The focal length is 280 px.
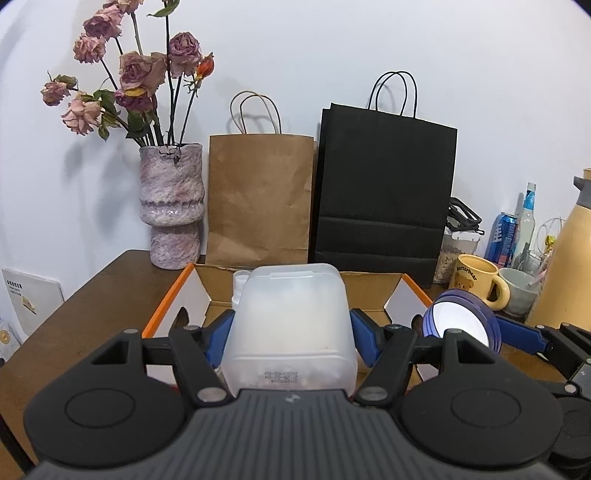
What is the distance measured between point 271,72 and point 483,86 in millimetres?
522

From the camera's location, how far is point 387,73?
47.1 cm

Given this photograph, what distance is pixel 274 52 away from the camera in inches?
18.55

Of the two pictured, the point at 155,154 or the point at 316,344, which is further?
the point at 155,154

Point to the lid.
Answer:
(460, 325)

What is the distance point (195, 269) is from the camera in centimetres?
39.0

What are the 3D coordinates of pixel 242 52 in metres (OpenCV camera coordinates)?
(-0.109, -0.407, 0.469)

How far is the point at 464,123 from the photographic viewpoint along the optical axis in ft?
1.707

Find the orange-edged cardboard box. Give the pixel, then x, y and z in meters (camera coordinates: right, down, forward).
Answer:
(166, 314), at (-0.141, 0.075, 0.277)

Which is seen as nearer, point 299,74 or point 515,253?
point 299,74

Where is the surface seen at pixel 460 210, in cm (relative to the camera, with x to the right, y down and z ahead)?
(38.7, -8.5, 55.4)

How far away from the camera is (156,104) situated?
14.46 inches

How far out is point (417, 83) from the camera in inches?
19.35

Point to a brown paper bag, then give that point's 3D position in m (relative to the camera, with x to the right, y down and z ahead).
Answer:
(260, 199), at (-0.062, -0.088, 0.515)

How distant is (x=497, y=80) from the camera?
47.0cm

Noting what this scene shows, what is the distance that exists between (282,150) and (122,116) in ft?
1.098

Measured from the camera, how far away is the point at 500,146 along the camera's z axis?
0.535 meters

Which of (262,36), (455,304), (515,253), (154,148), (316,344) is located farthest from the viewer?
(515,253)

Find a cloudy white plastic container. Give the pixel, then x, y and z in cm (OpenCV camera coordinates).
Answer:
[292,321], at (-0.1, 3.2, 11.6)

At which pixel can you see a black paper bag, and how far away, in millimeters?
(384, 188), 468 millimeters

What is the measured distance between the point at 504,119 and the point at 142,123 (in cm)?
84.3

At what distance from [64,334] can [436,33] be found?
936 mm
